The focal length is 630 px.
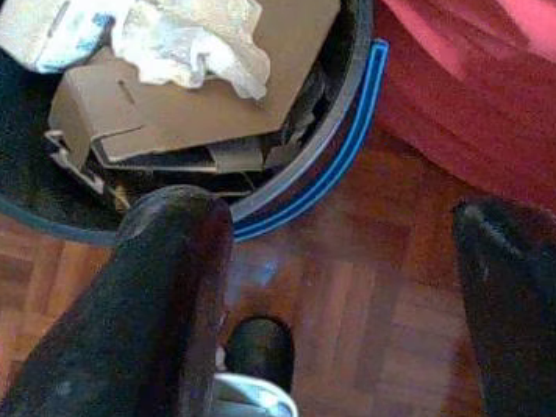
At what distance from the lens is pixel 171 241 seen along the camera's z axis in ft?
0.253

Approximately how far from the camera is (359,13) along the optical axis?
0.377 metres

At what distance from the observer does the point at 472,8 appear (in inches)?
11.77

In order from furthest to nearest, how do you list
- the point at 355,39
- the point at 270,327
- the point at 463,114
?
the point at 270,327 → the point at 463,114 → the point at 355,39

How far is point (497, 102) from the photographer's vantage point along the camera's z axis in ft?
1.286

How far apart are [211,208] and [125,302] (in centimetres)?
2.9

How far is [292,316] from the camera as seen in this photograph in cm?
65.6

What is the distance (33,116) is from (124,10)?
10.9 cm

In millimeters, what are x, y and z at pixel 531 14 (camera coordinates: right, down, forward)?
(116, -88, 276)

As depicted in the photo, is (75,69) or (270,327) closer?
(75,69)

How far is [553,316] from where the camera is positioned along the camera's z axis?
0.222ft

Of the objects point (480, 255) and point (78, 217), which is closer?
point (480, 255)

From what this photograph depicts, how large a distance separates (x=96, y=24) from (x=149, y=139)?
0.108m

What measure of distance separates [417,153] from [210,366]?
590mm

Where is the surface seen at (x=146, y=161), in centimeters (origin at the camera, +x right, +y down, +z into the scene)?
(-9.5, -3.5, 46.1)

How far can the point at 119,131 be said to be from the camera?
18.02 inches

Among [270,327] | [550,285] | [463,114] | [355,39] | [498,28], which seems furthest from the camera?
[270,327]

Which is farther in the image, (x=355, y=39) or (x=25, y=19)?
(x=25, y=19)

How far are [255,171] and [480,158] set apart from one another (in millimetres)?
175

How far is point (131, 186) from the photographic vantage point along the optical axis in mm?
466

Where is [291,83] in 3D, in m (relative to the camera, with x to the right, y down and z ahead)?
(0.009, -0.089, 0.443)

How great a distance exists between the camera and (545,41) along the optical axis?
0.973 ft

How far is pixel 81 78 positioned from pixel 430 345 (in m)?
0.421
